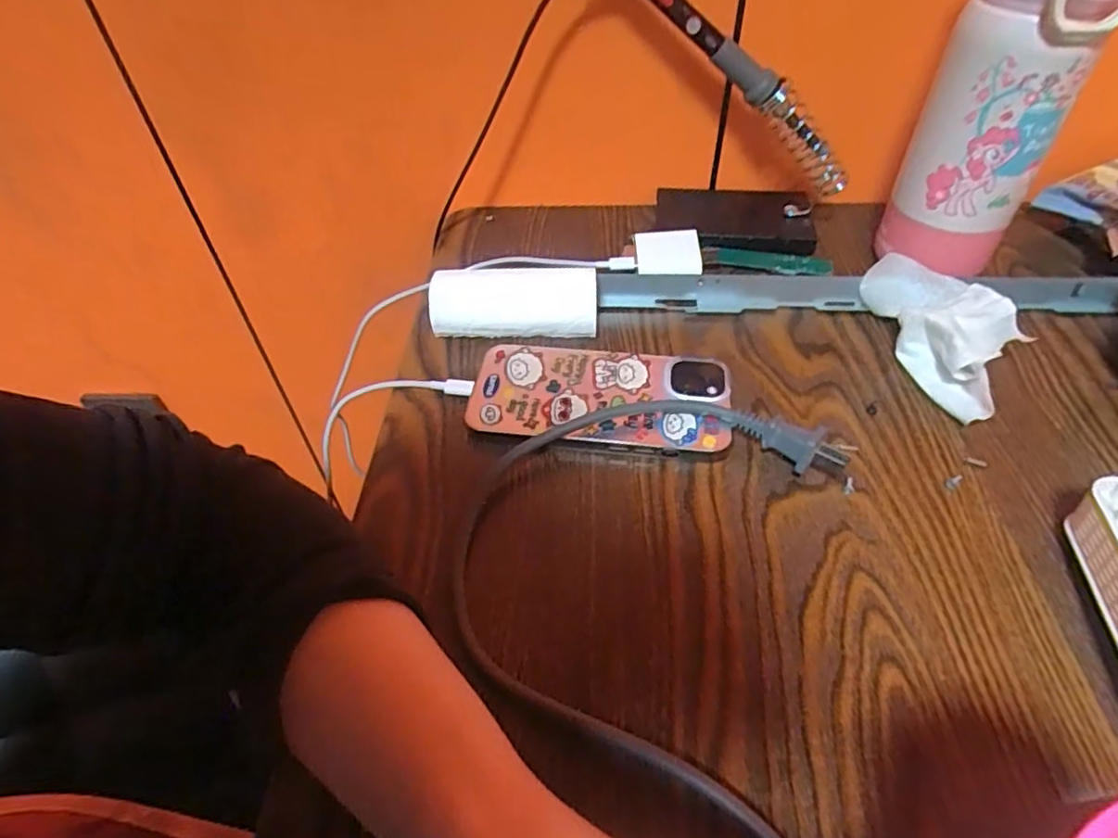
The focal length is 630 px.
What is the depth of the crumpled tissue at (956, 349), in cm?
37.1
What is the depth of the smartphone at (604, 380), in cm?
36.2
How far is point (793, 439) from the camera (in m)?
0.311
